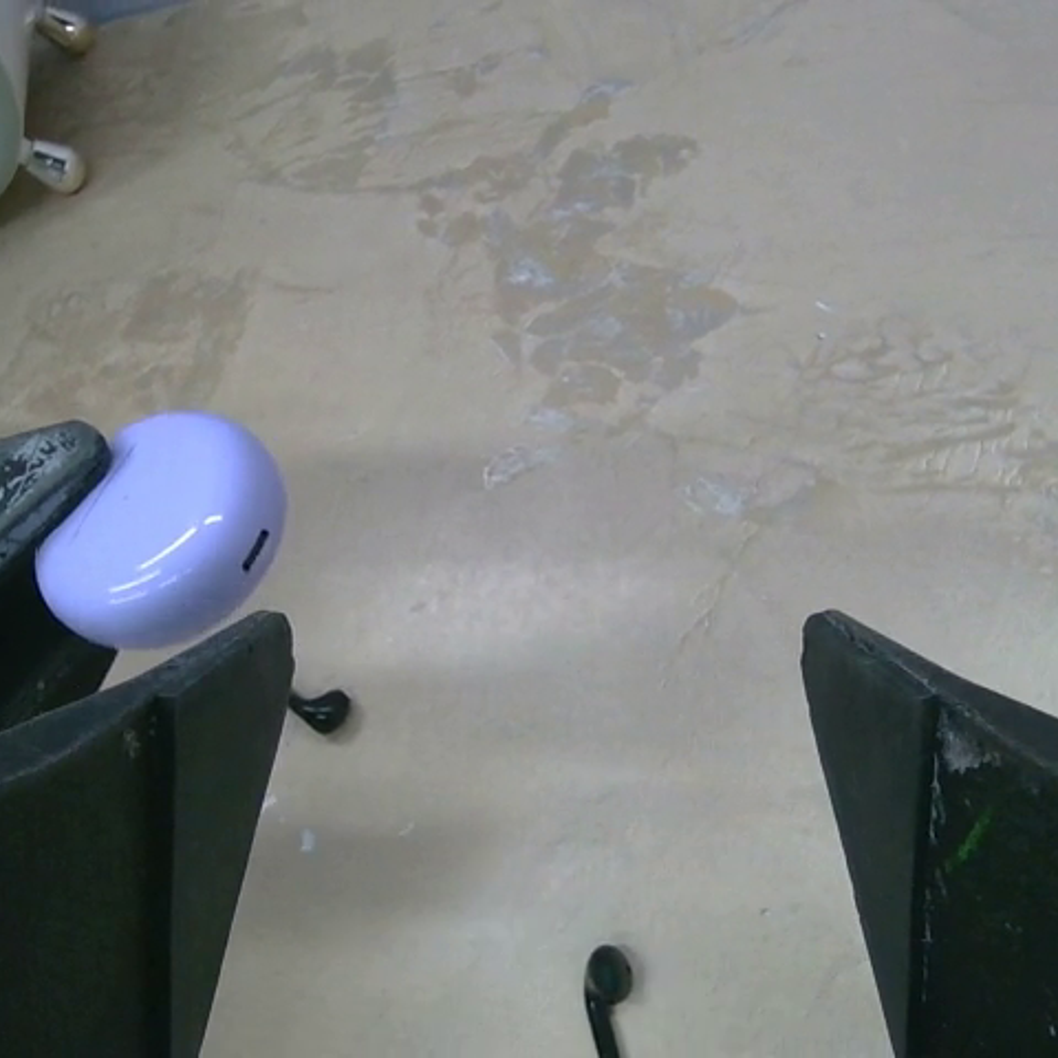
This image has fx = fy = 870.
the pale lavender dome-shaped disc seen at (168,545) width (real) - 1.4 in
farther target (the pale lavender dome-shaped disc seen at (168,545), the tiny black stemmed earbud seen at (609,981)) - the tiny black stemmed earbud
